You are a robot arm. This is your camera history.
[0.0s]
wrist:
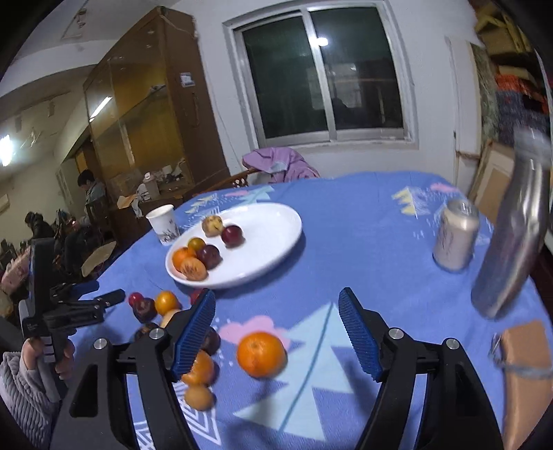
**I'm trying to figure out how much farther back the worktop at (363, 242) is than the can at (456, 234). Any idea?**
13.3 centimeters

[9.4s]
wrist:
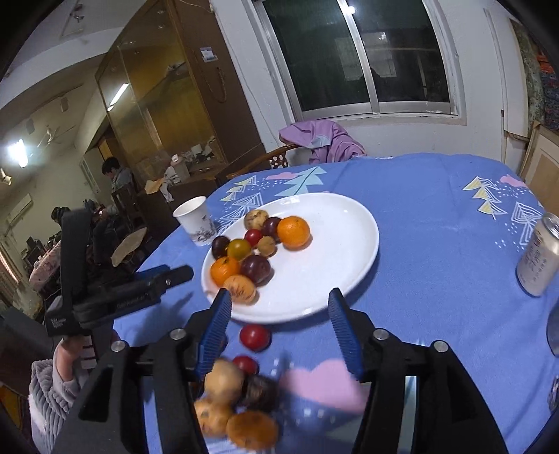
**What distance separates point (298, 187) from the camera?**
49.0 centimeters

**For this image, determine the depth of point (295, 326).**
22.8 centimeters

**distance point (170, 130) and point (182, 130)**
15.1 centimeters

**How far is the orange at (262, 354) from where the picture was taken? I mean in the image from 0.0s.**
17.1 centimeters

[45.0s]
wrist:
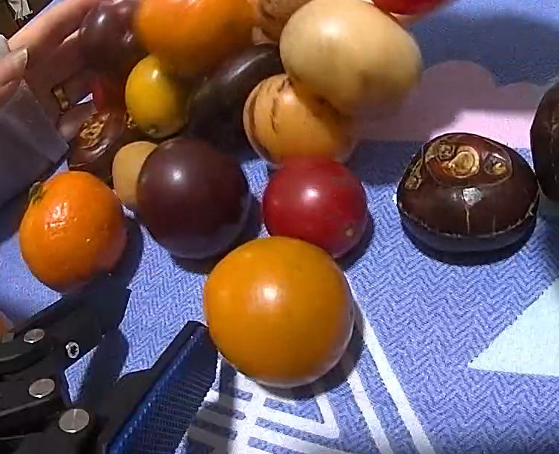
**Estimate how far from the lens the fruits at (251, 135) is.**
14.6 centimeters

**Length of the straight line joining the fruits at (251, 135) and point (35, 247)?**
8.9 centimeters

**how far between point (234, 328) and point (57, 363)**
5.3 centimeters

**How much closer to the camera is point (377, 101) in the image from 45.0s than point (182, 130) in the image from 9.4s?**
109.3 centimeters

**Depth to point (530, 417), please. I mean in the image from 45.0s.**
9.4 centimeters

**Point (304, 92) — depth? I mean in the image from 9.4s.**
122.9 centimeters

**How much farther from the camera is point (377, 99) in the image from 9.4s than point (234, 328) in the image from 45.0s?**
92.0 centimeters

